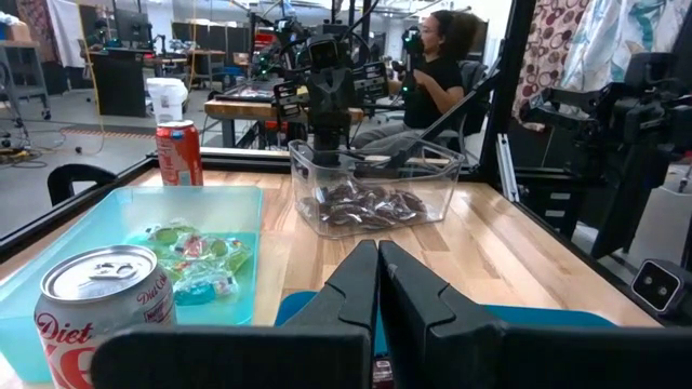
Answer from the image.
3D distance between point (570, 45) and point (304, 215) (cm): 318
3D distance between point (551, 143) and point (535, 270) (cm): 305
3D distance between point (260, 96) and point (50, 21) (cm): 468
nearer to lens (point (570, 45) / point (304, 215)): point (304, 215)
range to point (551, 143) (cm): 303
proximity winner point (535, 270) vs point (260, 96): point (535, 270)
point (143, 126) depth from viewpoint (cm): 456
